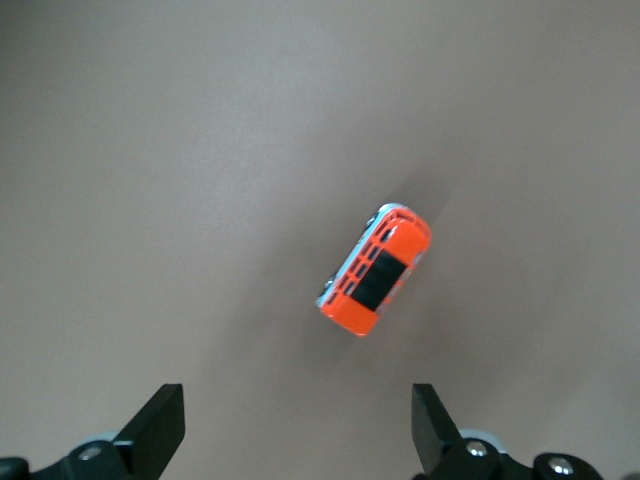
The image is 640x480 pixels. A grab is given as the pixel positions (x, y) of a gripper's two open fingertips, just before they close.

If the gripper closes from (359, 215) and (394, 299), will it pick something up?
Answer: Yes

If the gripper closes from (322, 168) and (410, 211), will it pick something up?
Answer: No

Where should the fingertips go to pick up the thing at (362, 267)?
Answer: [[327, 243], [407, 291]]

